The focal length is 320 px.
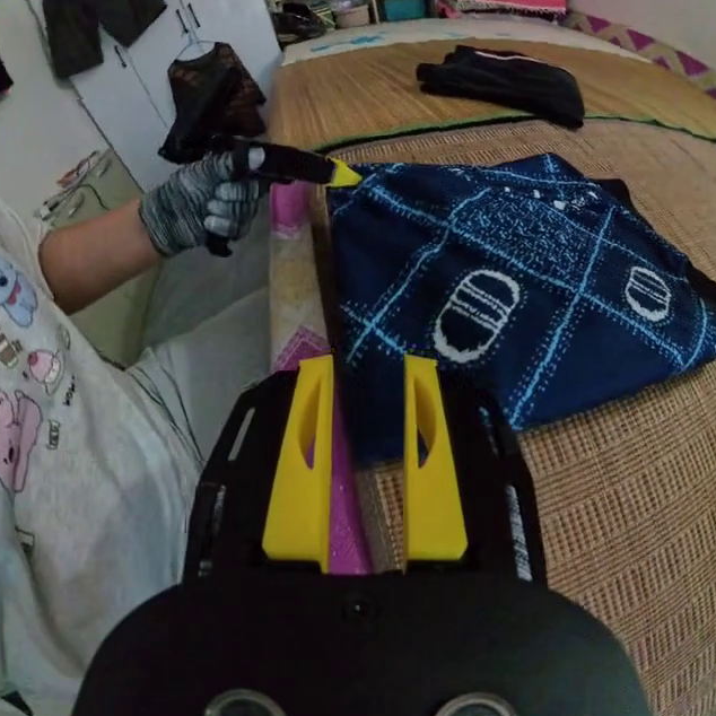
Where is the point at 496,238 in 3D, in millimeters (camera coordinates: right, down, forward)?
(134, -117, 282)

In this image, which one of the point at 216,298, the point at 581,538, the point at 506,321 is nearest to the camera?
the point at 581,538

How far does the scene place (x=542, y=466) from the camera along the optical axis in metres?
0.201

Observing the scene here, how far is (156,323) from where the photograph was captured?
5.109ft

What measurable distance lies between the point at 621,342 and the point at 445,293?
16.0cm

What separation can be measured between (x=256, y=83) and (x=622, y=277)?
8.107 ft

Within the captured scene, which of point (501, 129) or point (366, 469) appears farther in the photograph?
point (501, 129)

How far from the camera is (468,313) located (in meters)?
0.256

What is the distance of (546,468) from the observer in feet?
0.655

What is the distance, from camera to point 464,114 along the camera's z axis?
18.08 inches

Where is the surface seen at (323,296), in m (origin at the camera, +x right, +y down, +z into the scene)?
(-0.035, -0.063, 0.322)

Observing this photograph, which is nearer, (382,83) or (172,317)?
(382,83)

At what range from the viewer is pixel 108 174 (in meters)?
1.488

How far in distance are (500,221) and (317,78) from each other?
2.821 feet

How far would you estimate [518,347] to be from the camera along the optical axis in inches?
9.22

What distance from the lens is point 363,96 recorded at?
572mm

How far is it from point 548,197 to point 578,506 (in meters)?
0.322

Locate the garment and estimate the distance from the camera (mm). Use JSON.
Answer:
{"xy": [513, 297], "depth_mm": 253}

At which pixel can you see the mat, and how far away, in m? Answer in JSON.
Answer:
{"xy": [614, 511], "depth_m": 0.170}
